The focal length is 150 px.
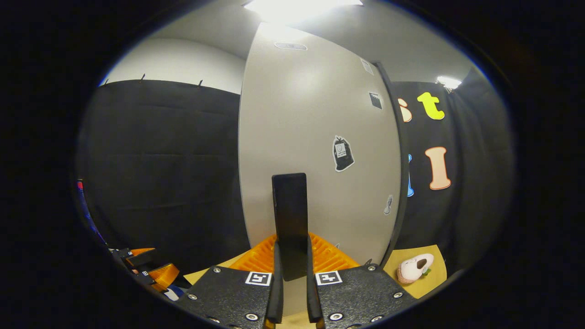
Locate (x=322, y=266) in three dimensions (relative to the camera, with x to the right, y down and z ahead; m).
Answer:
(0.021, 0.079, 0.081)

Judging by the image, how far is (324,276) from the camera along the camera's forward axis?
6.2cm

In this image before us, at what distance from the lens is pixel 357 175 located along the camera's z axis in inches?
8.17

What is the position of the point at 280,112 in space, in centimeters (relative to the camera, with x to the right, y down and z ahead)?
(-1.4, -7.0, 15.3)

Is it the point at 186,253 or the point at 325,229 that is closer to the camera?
the point at 325,229

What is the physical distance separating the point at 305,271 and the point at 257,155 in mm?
147

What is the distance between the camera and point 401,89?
66.5 centimetres

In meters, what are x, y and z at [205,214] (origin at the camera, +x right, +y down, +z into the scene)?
(-0.570, 0.343, 0.785)

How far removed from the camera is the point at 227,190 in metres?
0.926

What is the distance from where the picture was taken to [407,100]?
654mm

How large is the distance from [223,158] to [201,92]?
23.58 inches

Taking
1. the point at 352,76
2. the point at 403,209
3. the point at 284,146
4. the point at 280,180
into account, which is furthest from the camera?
the point at 403,209

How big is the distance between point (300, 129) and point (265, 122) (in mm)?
42

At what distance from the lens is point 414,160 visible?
2.120ft

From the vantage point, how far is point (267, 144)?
0.148 metres

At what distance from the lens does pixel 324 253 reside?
9.9 cm

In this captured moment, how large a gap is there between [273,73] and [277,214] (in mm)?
183

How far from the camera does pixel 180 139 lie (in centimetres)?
68.3

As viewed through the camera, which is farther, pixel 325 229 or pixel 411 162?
pixel 411 162

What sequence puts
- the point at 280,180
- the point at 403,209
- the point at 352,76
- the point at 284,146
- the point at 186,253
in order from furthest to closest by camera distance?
the point at 186,253 → the point at 403,209 → the point at 352,76 → the point at 284,146 → the point at 280,180

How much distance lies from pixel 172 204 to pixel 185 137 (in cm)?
47.1

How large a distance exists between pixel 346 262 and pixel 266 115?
0.170 m
